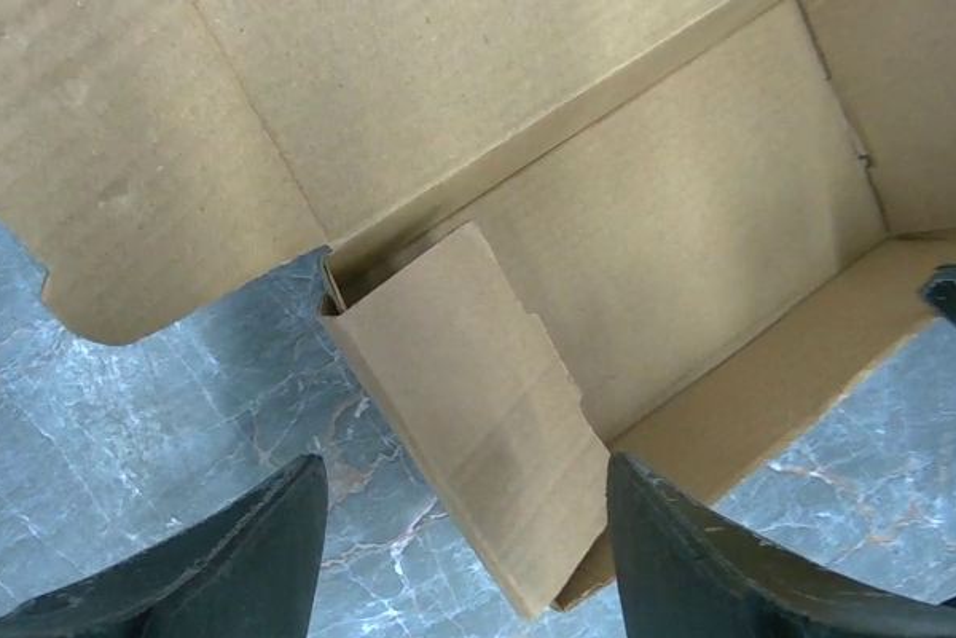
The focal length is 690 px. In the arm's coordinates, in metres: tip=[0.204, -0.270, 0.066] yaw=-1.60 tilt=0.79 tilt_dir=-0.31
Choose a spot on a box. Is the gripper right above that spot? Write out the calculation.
Box: pixel (638, 195)
Spot straight below the gripper: (457, 464)
Offset right in the picture ≈ 0.072 m
Offset up in the picture ≈ 0.068 m
Picture right, in the arm's axes = (cos(yaw), sin(yaw)) = (cos(-1.60), sin(-1.60)) = (-0.029, -1.000)
Picture up, in the arm's axes = (-sin(yaw), cos(yaw)) = (1.000, -0.029)
Move = offset right * picture right + offset up * picture up = 0.072 * (-0.029, -1.000) + 0.068 * (1.000, -0.029) = (0.066, -0.074) m
Goal = tip + move = (0.204, -0.270) + (0.066, -0.074) = (0.270, -0.344) m
Length of the move = sqrt(0.066^2 + (-0.074)^2) = 0.099 m
Lined up (within 0.02 m)? 0.099 >= 0.02, so no
